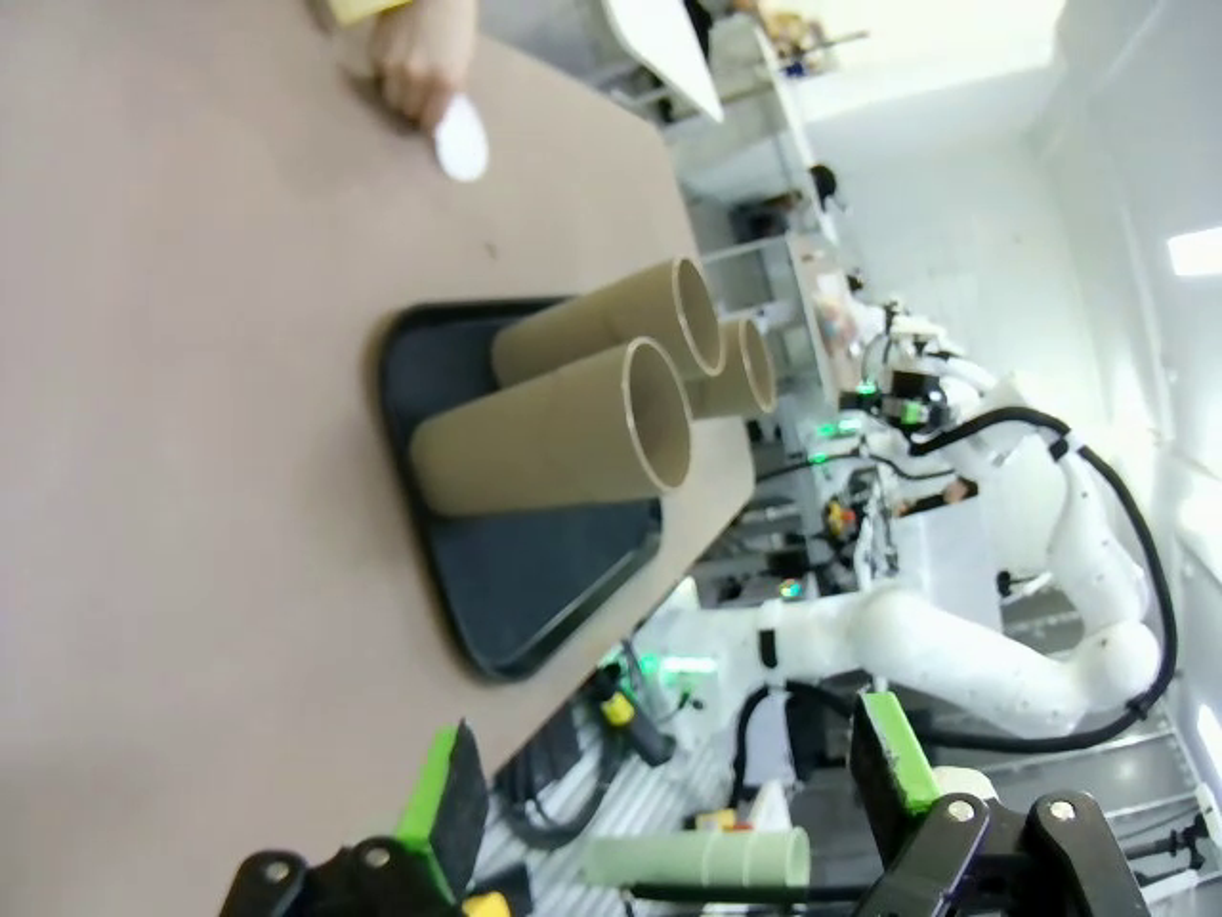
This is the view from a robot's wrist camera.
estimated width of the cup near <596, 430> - 7.1 cm
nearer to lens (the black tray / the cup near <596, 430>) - the cup
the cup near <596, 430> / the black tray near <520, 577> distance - 19.3 cm
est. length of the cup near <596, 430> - 16.8 cm
